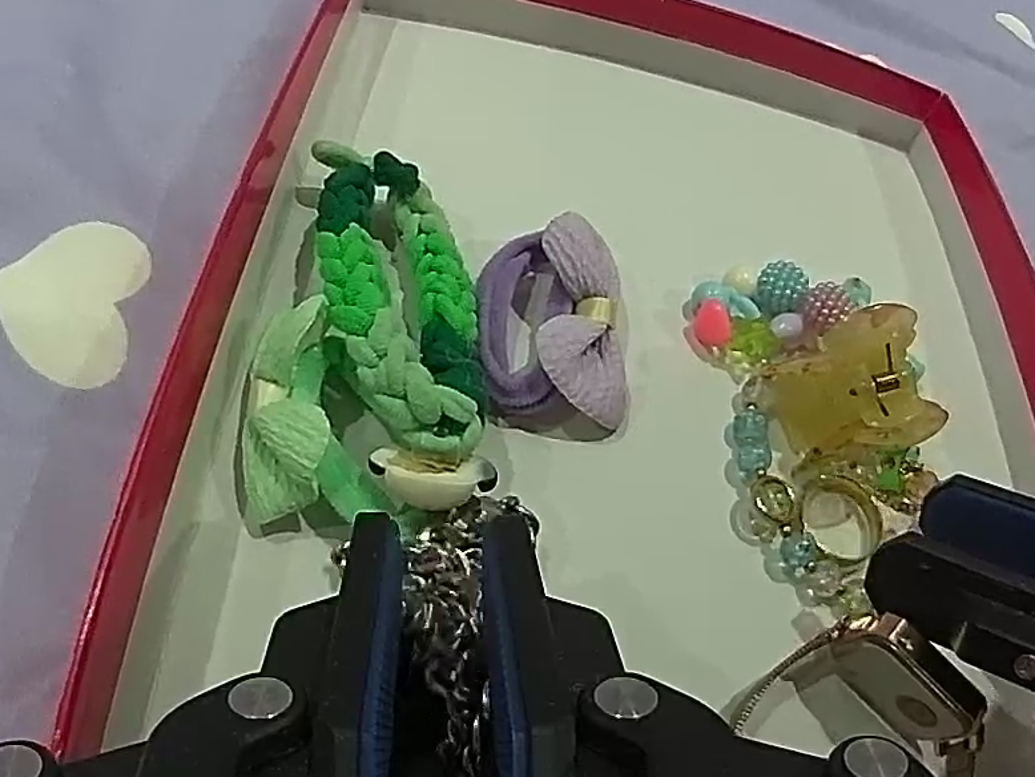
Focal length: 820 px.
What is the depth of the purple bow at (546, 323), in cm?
17.6
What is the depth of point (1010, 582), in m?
0.114
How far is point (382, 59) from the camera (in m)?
0.235
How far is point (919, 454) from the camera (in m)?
0.182
